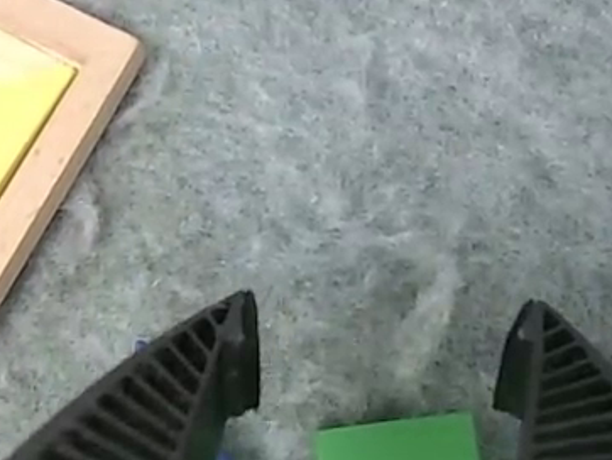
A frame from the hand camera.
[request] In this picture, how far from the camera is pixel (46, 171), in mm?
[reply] Around 191 millimetres
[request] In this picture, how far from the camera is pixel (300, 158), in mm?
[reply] Around 199 millimetres
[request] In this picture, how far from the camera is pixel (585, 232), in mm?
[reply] Around 195 millimetres
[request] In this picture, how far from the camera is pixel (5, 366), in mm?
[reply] Around 189 millimetres
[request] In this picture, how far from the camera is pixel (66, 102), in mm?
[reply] Around 195 millimetres
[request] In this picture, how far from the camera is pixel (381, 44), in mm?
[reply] Around 205 millimetres
